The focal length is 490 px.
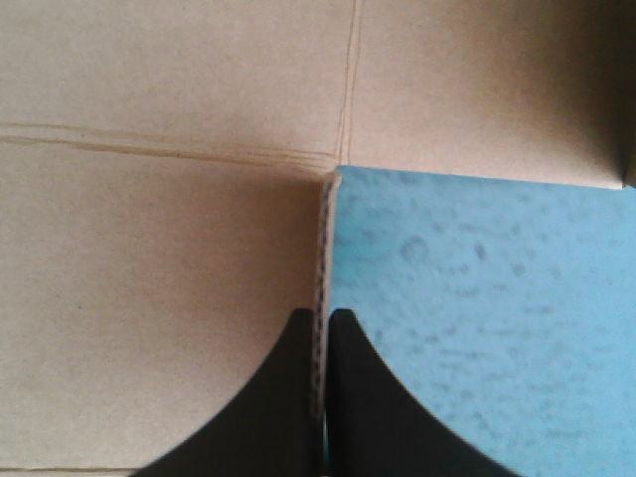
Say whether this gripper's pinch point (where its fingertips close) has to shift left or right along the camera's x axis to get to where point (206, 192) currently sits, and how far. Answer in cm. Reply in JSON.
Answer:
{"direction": "left", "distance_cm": 3.4}

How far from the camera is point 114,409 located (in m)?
0.152

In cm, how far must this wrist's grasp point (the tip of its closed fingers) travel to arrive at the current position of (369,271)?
4.5

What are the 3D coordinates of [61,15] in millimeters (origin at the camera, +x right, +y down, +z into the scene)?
(-69, -54, 134)

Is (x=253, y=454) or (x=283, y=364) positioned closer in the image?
(x=253, y=454)

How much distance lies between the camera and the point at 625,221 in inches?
6.95

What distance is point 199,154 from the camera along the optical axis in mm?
145

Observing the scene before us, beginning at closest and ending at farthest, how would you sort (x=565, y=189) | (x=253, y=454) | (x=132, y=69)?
(x=253, y=454) → (x=132, y=69) → (x=565, y=189)

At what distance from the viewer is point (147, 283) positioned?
0.148 m

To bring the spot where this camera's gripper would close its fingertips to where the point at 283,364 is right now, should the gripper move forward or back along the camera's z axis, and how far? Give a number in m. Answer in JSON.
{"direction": "back", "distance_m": 0.032}

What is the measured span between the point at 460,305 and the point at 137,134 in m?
0.117

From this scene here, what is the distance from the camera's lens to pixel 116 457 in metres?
0.154

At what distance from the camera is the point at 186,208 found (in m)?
0.147

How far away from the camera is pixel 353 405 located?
0.078 m

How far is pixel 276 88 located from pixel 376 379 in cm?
9.2

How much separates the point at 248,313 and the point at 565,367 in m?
0.119

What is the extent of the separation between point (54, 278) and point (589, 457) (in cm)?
20.2

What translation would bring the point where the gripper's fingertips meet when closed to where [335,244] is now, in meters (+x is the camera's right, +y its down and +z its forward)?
(0.005, -0.023, 0.037)

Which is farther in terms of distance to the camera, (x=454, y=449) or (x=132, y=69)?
(x=132, y=69)

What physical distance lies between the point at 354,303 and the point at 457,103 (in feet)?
0.237

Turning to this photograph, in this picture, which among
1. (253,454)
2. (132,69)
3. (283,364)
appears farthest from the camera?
(132,69)

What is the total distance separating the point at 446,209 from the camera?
16.3 centimetres

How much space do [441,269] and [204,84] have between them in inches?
3.80

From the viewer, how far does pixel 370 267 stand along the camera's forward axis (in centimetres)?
16.2

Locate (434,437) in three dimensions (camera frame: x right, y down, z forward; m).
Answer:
(0.016, 0.031, 0.069)

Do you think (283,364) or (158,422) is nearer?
(283,364)

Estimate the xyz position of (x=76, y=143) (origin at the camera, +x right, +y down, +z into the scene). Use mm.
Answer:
(-68, -20, 140)
